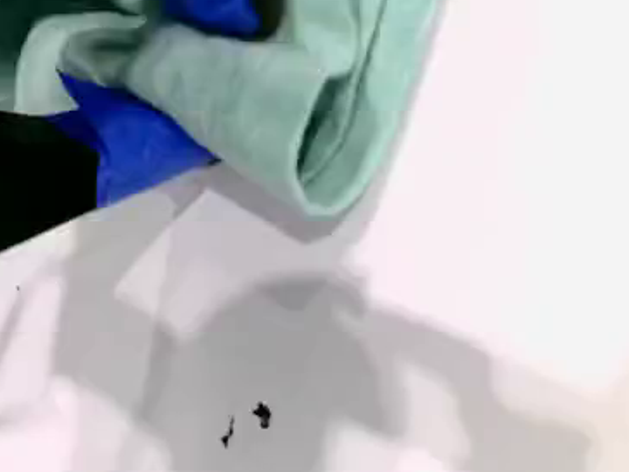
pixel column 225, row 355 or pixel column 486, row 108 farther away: Pixel column 225, row 355
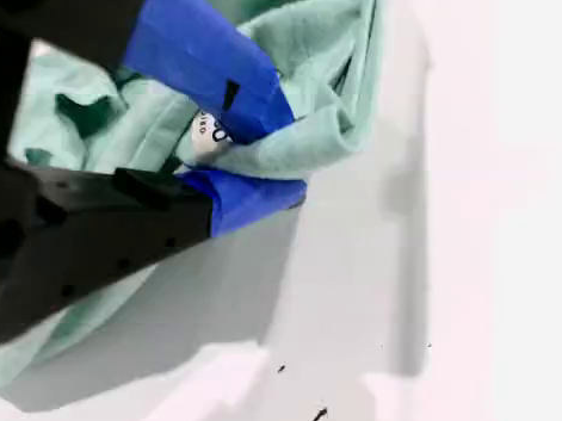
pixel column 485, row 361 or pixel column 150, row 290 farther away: Pixel column 150, row 290
